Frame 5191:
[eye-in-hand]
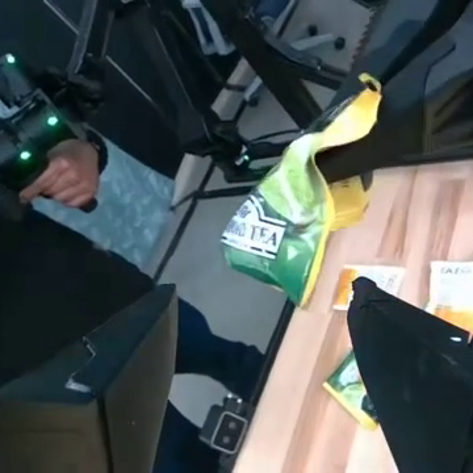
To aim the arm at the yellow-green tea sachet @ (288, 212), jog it 0.2 in right and 0.8 in up.
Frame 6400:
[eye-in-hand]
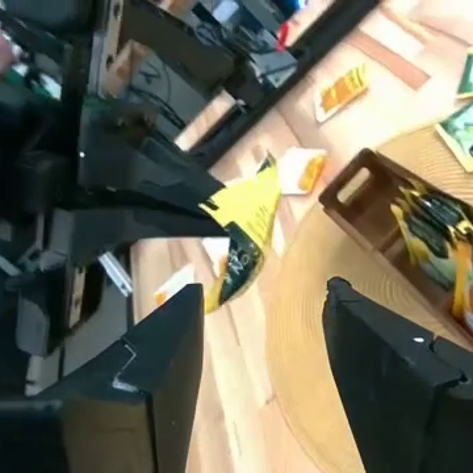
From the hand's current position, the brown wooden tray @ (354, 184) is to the right.
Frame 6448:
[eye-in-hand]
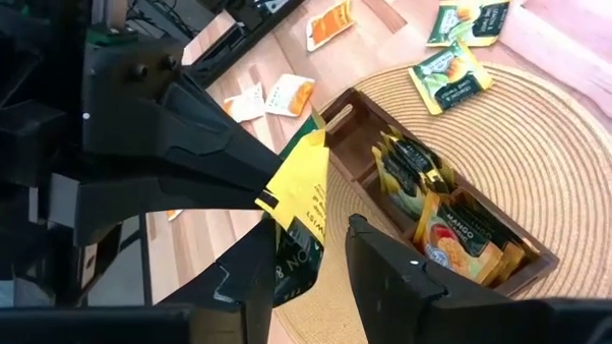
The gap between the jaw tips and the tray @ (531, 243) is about 7.5 in.
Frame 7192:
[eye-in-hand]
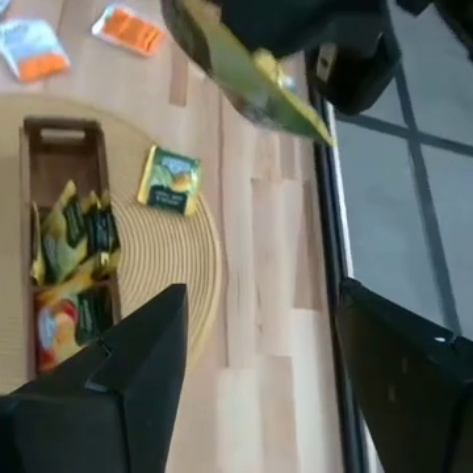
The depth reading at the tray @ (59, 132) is 16.4 in.
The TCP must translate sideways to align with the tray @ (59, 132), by 7.0 in left.
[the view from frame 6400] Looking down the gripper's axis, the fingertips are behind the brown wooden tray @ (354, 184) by 12.5 in.
